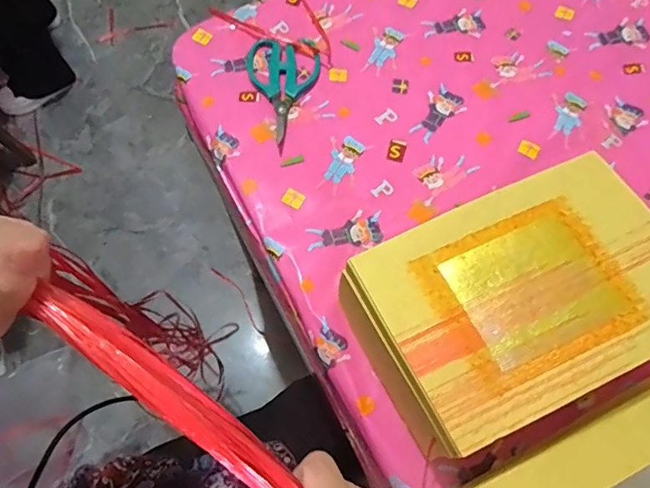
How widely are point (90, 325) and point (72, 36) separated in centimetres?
159.8

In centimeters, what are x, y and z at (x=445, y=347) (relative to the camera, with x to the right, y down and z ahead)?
(8.6, 7.5, 36.6)

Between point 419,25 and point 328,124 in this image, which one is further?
point 419,25

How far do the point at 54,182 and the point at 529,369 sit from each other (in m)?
1.381

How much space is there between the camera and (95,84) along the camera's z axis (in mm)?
1486

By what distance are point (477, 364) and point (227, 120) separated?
368 mm

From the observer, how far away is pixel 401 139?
22.05 inches

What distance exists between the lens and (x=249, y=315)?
49.17 inches

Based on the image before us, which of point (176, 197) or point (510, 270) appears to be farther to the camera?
point (176, 197)

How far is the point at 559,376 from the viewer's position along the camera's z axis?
0.358 meters

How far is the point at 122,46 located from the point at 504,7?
127.5cm

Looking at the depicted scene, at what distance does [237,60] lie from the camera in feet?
1.938

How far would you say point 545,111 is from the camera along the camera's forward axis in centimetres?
58.0

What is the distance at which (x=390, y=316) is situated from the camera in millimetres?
375

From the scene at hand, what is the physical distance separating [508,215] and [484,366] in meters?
0.125

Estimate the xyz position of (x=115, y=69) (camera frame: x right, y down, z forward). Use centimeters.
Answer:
(-63.6, -52.6, 150.6)

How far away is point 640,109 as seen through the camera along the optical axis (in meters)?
0.586

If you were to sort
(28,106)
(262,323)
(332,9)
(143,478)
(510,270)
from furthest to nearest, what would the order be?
(28,106) > (262,323) > (332,9) > (143,478) > (510,270)

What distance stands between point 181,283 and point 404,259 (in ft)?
3.297

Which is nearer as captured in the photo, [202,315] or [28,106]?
[202,315]

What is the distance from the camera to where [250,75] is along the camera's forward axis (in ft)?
1.908

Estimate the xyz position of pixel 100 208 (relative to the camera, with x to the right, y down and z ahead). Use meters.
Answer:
(-0.614, -0.095, 1.343)

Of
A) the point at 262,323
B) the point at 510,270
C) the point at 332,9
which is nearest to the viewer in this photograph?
the point at 510,270
